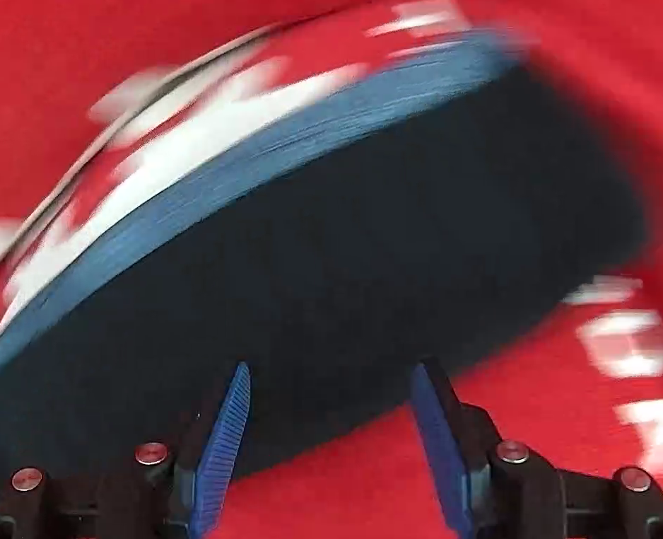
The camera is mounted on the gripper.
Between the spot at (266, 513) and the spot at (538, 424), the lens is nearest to the spot at (538, 424).
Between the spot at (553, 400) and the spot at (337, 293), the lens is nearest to the spot at (553, 400).
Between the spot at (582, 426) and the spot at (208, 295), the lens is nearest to the spot at (582, 426).
